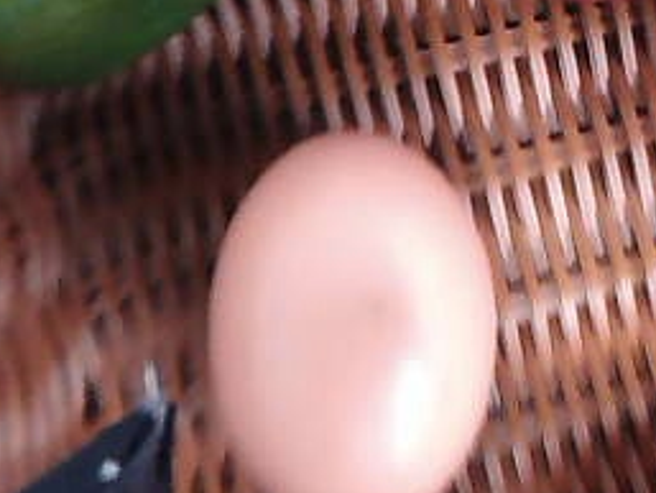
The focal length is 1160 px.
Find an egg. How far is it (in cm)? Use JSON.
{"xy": [353, 320], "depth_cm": 16.6}
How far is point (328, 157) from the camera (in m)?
0.175
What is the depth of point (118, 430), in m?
0.117
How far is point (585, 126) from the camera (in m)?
0.208
